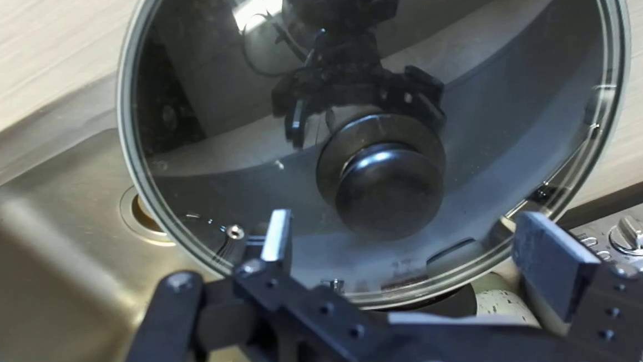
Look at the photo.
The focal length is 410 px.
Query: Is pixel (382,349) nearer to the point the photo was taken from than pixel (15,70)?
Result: Yes
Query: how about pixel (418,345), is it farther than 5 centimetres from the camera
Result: Yes
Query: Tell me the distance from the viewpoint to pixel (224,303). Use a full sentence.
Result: Pixel (224,303) is at a depth of 11.0 centimetres.
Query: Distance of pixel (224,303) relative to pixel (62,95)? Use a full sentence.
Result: The direct distance between pixel (62,95) and pixel (224,303) works out to 26.1 centimetres.
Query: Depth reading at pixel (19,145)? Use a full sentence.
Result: From the viewpoint of this photo, pixel (19,145) is 31.5 centimetres away.
